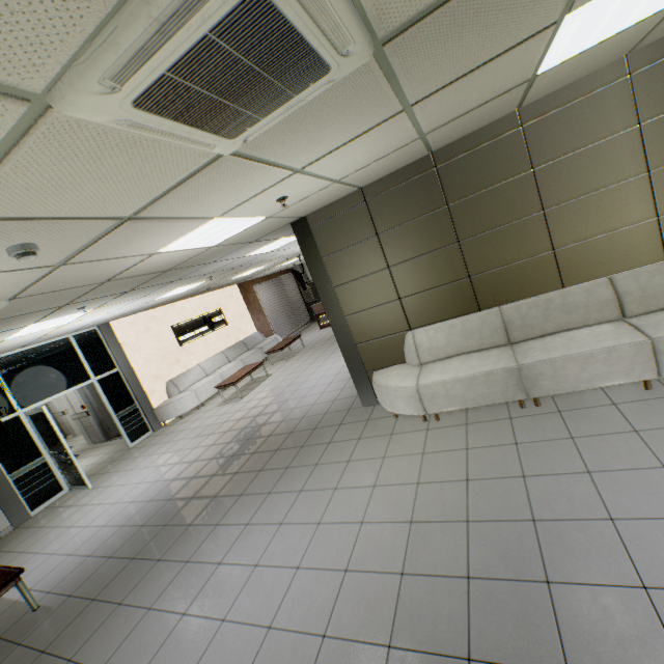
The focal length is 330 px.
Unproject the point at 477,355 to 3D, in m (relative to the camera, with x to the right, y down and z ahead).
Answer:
(1.93, 0.31, 4.40)

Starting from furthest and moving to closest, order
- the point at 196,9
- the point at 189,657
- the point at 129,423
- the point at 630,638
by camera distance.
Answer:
the point at 129,423, the point at 189,657, the point at 630,638, the point at 196,9

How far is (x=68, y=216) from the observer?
2072 millimetres

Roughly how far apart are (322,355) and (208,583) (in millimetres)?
7541

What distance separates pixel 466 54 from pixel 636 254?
3.36 metres

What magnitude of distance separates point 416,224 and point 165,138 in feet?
11.9

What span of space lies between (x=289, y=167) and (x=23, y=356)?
817cm

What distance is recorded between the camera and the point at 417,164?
14.3 ft

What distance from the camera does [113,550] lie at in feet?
14.6

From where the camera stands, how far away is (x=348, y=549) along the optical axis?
3.03 metres

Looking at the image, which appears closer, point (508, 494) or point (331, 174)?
point (508, 494)

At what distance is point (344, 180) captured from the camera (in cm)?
389

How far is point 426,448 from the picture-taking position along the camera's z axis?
399 centimetres

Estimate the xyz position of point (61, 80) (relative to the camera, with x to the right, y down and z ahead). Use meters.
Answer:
(-0.90, -0.84, 1.11)

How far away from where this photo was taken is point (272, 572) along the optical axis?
3.11 metres

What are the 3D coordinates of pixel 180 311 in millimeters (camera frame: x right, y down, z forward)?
(-5161, -687, 11273)

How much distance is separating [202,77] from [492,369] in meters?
3.91

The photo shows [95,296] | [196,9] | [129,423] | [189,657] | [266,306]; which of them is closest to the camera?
[196,9]

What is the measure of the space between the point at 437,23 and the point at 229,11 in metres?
1.12

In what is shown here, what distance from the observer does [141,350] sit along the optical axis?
31.9 ft

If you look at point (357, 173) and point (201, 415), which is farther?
point (201, 415)

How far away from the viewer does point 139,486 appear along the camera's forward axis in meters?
6.19

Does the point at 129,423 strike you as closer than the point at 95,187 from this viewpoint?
No
